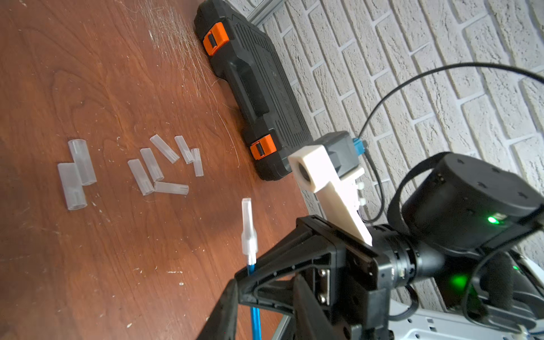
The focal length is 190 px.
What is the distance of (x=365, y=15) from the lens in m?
0.530

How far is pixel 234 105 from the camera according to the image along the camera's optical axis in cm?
45.0

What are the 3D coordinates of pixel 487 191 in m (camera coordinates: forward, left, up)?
(0.139, -0.160, -0.011)

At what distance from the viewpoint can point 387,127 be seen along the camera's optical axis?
0.547m

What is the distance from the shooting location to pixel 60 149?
0.181m

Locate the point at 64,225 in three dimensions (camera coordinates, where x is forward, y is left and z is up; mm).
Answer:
(166, 177, -41)

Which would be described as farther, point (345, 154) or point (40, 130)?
point (40, 130)

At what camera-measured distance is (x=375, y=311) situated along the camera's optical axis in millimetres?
137

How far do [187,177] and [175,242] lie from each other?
0.086 meters

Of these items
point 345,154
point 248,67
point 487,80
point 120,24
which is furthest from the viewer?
point 487,80

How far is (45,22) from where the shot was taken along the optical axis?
20.4 cm

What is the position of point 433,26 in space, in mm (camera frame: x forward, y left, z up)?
(473, -410, 346)

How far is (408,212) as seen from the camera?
0.585ft

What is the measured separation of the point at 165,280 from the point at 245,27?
0.488 metres

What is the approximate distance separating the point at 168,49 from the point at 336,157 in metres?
0.355

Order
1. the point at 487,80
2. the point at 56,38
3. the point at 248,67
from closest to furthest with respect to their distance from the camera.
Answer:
the point at 56,38 < the point at 248,67 < the point at 487,80

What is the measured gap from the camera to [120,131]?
229 mm

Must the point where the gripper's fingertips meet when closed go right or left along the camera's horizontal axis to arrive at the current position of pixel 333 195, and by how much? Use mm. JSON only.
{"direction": "right", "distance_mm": 52}

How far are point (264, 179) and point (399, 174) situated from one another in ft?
1.339

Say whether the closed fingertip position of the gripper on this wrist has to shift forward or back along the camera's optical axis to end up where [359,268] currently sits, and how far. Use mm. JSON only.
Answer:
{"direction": "forward", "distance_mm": 49}

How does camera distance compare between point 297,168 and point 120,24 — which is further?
point 120,24

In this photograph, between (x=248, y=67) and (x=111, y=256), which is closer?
(x=111, y=256)

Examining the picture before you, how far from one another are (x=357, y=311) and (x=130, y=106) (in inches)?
12.65

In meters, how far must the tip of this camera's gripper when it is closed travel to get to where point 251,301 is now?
0.071

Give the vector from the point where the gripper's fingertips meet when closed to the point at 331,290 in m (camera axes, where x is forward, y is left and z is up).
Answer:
(0.055, -0.050, -0.034)

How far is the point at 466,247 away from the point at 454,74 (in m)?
0.520

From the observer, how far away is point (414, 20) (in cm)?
48.7
